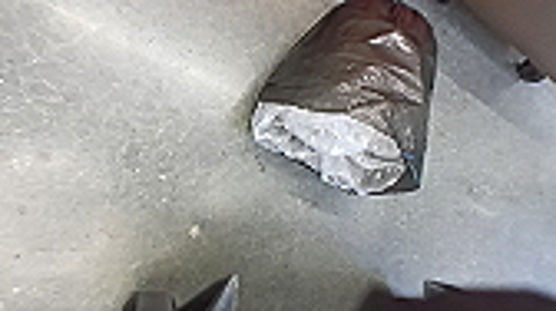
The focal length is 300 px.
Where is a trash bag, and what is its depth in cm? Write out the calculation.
Pixel: (355, 84)
Opposite edges: (267, 84), (428, 104)
Span in pixels = √((428 - 267)² + (104 - 84)²) = 162 px
True span ≈ 25.7 cm
Depth = focal length · true span / span in pixels = 300 · 25.7 / 162 = 47.6 cm
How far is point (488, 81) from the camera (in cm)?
94.0
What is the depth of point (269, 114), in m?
0.526
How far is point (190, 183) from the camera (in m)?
0.552
